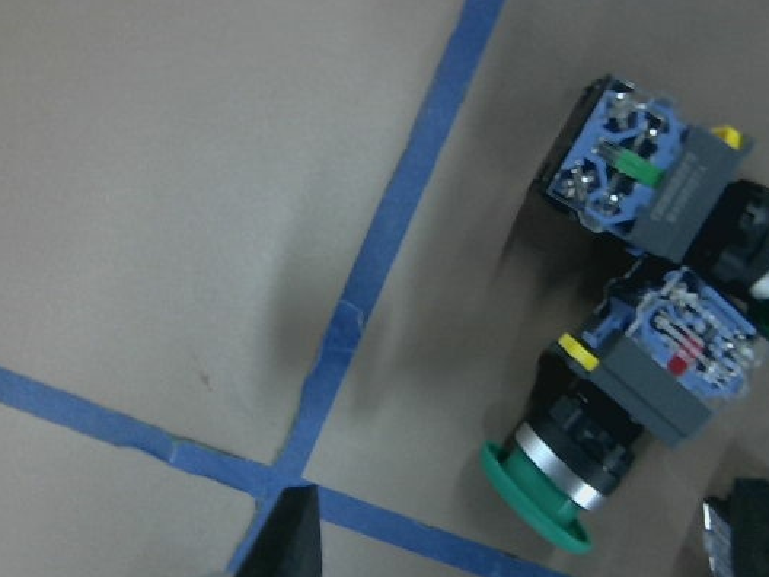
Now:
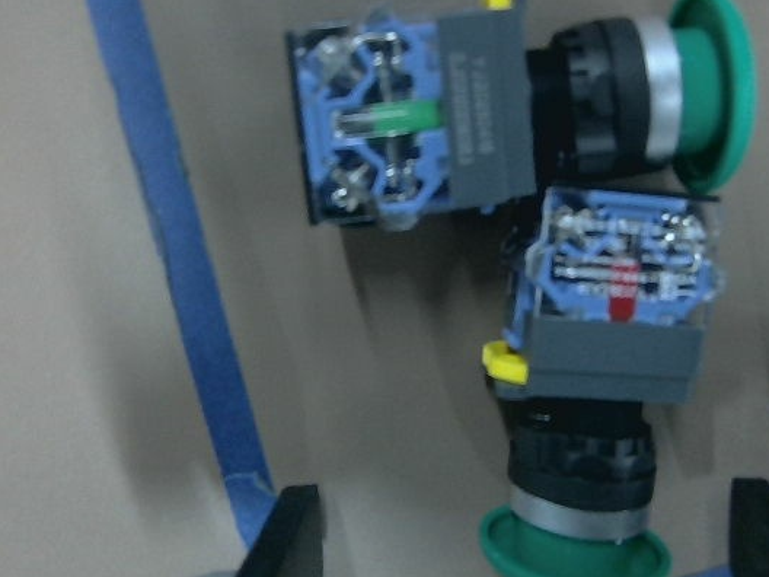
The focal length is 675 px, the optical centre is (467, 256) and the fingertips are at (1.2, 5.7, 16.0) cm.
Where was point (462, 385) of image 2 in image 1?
[524, 347]
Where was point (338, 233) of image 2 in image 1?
[523, 200]
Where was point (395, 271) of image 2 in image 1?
[538, 249]
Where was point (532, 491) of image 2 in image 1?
[542, 436]
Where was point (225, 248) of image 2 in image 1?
[450, 160]
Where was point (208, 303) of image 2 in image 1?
[415, 186]
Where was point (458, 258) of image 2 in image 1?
[579, 268]
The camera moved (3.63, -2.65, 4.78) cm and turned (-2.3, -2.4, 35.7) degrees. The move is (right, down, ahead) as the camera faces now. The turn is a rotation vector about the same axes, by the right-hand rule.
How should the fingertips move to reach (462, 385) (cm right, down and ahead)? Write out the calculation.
Match in image 1: (524, 347)
Lens distortion: small
Without the rotation = (524, 347) rotated by (2.3, 2.4, -35.7) degrees = (585, 263)
Parallax in x = 585 − 462 = 123 px
Pixels from centre = 585 − 467 = 118 px
Depth = (focal length × move right − pixels from centre × move ahead) / parallax = (675 × 3.63 − 118 × 4.78) / 123 = (2450.25 − 564.04) / 123 = 1886.21 / 123 = 15.3 cm
Right of the camera = (x − centre x) × depth / focal length = (462 − 467) × 15.3 / 675 = -0.1 cm
Down from the camera = (y − centre y) × depth / focal length = (385 − 256) × 15.3 / 675 = 2.9 cm
From the fingertips = (right, down, depth) − fingertips = (-0.1, 2.9, 15.3) − (1.2, 5.7, 16.0) = (-1.3, -2.8, -0.7) cm
Between the fingers? no
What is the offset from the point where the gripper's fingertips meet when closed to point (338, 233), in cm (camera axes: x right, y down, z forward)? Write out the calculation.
Match in image 1: (523, 200)
Lens distortion: small
Without the rotation = (523, 200) rotated by (2.3, 2.4, -35.7) degrees = (498, 143)
Parallax in x = 498 − 338 = 160 px
Pixels from centre = 498 − 467 = 31 px
Depth = (focal length × move right − pixels from centre × move ahead) / parallax = (675 × 3.63 − 31 × 4.78) / 160 = (2450.25 − 148.18) / 160 = 2302.07 / 160 = 14.4 cm
Right of the camera = (x − centre x) × depth / focal length = (338 − 467) × 14.4 / 675 = -2.8 cm
Down from the camera = (y − centre y) × depth / focal length = (233 − 256) × 14.4 / 675 = -0.5 cm
From the fingertips = (right, down, depth) − fingertips = (-2.8, -0.5, 14.4) − (1.2, 5.7, 16.0) = (-4.0, -6.2, -1.6) cm
Between the fingers? no
